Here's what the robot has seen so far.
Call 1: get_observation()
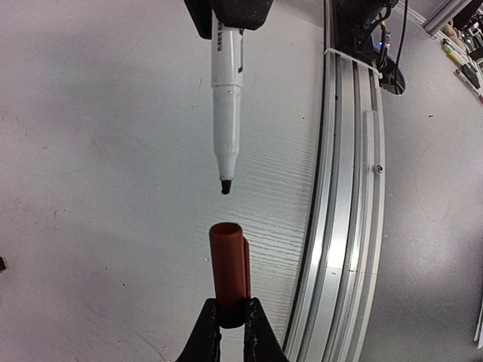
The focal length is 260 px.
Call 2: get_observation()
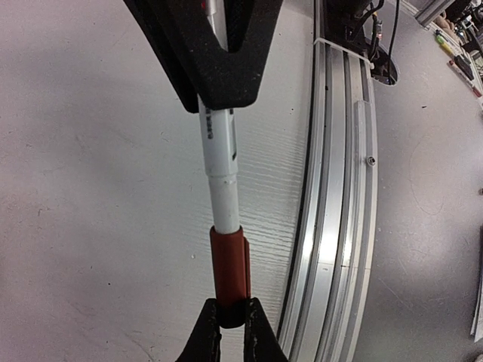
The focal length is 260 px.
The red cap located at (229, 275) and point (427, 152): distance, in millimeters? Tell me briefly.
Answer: Somewhere around 378 mm.
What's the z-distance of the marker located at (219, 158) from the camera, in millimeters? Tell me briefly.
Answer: The marker located at (219, 158) sits about 73 mm away.
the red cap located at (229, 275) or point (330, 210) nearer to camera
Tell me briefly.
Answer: The red cap located at (229, 275), it seems.
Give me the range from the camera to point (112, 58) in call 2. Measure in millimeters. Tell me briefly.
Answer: About 249 mm.
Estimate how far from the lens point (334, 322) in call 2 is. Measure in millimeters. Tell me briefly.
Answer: 218 mm from the camera.
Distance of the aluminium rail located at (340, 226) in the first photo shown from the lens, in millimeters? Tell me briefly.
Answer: 252 mm.
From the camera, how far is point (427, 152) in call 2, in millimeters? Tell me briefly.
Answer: Somewhere near 312 mm.
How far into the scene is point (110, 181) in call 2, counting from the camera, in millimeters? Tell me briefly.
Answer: Somewhere near 218 mm.
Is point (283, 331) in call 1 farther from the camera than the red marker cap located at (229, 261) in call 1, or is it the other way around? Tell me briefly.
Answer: Point (283, 331) in call 1.
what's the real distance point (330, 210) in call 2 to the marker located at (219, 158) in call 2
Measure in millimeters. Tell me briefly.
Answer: It's about 208 mm.
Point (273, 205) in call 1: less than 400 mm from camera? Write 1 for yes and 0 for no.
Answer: 1
